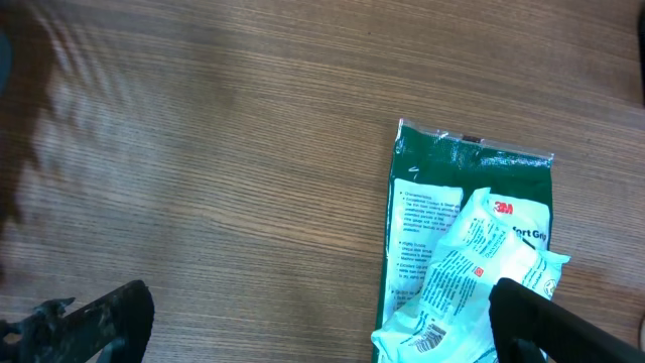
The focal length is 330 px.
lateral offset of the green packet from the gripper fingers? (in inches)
right 3.8 in
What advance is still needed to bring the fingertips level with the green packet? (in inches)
6.3 in
